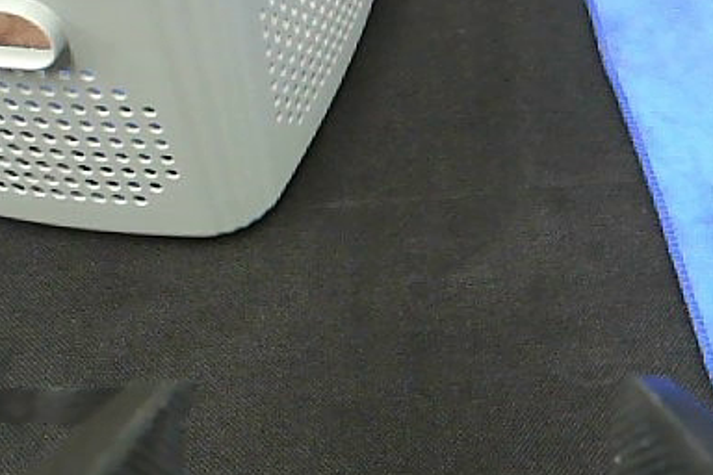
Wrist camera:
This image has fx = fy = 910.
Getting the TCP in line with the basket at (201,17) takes 7 cm to the left and 1 cm up.
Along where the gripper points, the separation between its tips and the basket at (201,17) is 26 cm.
